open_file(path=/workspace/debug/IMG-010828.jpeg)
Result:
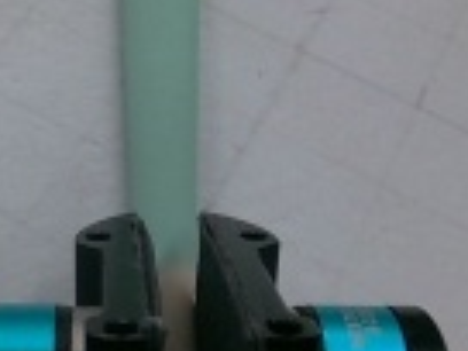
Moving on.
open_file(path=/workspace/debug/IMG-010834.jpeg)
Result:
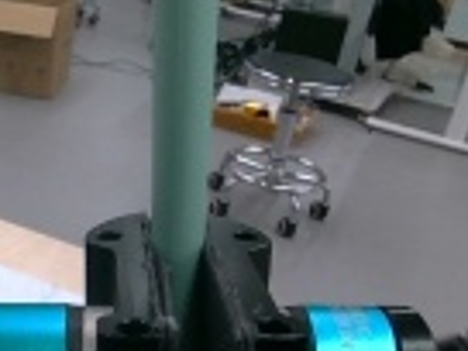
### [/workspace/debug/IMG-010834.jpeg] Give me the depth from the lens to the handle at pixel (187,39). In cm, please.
About 8.8 cm.

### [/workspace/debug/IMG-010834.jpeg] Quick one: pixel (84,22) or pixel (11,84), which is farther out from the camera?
Pixel (84,22).

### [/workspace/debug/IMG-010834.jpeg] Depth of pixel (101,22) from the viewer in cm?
About 420.5 cm.

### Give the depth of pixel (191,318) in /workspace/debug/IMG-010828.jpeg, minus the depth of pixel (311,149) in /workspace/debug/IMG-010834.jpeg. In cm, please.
-293.5 cm.

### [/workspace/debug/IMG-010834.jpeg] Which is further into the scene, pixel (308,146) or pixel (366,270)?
Pixel (308,146).

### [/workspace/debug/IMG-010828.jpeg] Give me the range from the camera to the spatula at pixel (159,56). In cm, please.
About 13.8 cm.

